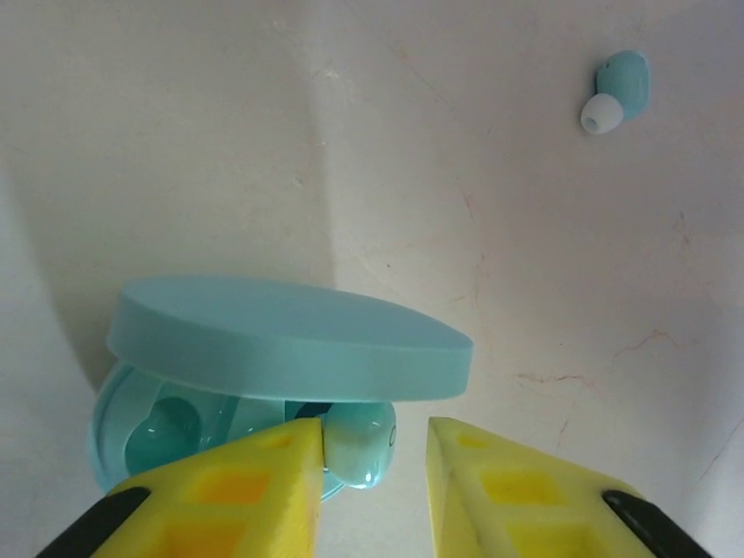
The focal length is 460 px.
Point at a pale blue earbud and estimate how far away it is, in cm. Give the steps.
Position in the image: (355, 456)
Opposite edges: (324, 445), (393, 445)
Apparent size = 393 - 324 = 69 px
True size ≈ 1.3 cm
Distance from the camera = focal length × true size / apparent size = 460 × 1.3 / 69 = 8.7 cm
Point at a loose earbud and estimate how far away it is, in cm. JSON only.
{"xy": [614, 91], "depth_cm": 14.6}
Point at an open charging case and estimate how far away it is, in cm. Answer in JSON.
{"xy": [291, 349], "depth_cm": 5.6}
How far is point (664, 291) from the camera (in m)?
0.194
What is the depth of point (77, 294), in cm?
8.8
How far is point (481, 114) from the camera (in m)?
0.131
